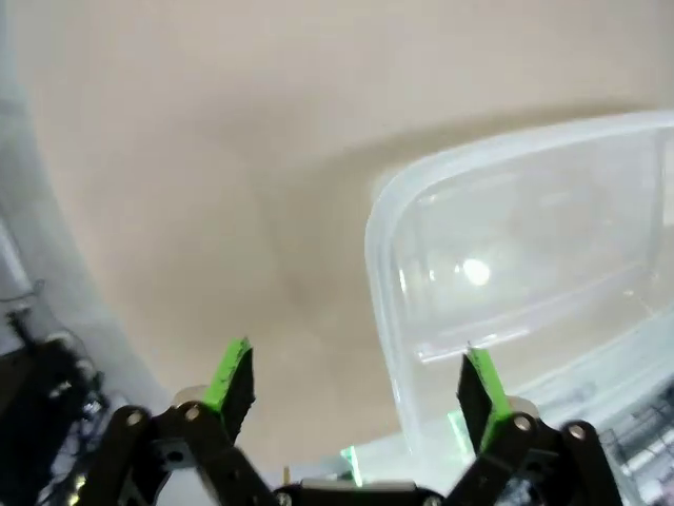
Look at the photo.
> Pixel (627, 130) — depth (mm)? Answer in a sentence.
The depth of pixel (627, 130) is 243 mm.
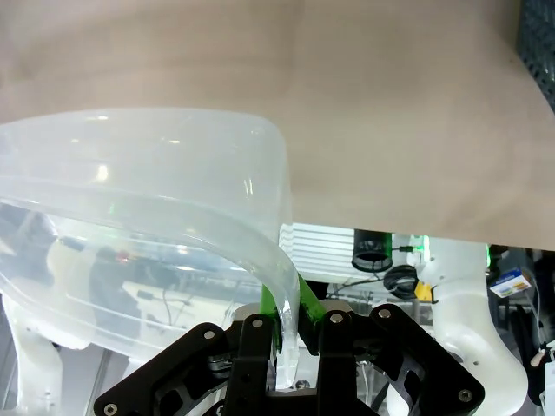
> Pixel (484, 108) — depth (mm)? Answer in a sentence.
The depth of pixel (484, 108) is 243 mm.
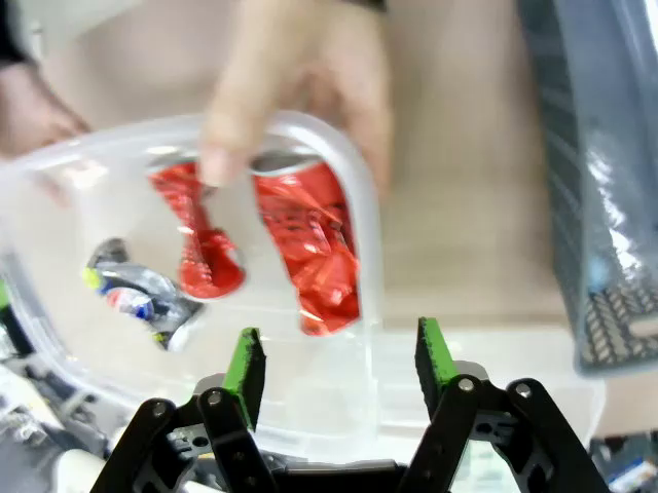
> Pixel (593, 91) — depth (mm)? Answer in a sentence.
The depth of pixel (593, 91) is 244 mm.
